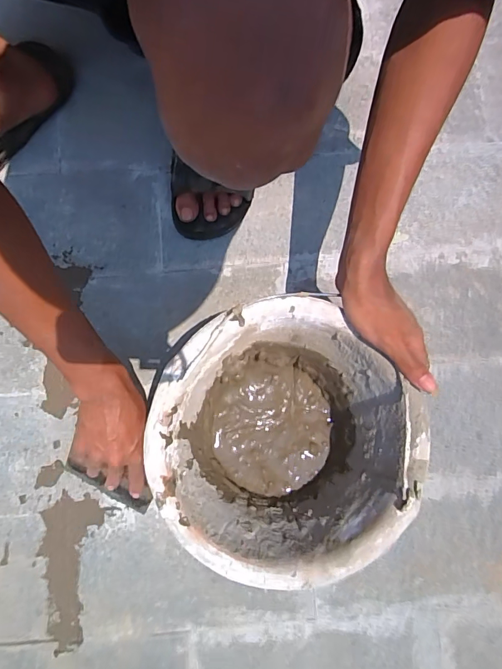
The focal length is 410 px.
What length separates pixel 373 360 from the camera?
1.307 feet

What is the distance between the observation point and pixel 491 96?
619mm

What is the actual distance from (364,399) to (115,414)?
265 mm

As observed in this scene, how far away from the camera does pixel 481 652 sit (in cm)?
50.9

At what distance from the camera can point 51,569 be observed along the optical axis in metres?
0.514

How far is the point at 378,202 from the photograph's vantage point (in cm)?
36.2

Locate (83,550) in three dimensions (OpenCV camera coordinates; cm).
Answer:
(-21.1, 27.2, 51.6)

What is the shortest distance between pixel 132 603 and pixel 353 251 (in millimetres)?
497

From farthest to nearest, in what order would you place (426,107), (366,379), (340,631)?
(340,631)
(366,379)
(426,107)

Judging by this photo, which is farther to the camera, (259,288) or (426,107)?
(259,288)

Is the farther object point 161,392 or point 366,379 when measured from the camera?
point 366,379

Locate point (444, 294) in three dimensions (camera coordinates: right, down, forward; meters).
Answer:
(0.263, -0.054, 0.556)

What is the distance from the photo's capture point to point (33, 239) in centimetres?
34.9

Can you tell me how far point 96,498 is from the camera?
20.71 inches

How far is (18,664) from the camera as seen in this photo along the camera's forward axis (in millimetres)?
510

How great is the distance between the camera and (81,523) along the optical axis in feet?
1.711

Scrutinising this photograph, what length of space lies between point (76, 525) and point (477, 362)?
55.9 centimetres

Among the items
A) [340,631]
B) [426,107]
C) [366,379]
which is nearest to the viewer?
[426,107]

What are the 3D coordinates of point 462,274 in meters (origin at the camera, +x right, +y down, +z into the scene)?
(0.288, -0.081, 0.558)

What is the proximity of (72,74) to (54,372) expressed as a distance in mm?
418

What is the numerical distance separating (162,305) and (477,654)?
59.2 centimetres

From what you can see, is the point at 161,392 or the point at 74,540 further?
the point at 74,540

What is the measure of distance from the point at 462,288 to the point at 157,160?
0.456 m
